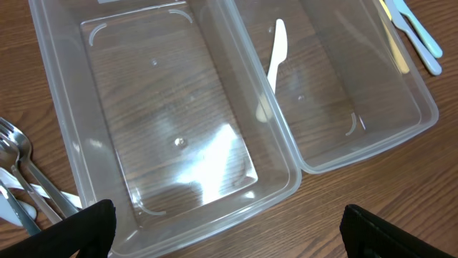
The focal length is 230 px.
Straight-line distance, gripper fingertips to the white plastic knife near (265, 114)?
1. 6.0 inches
2. 3.2 inches
1
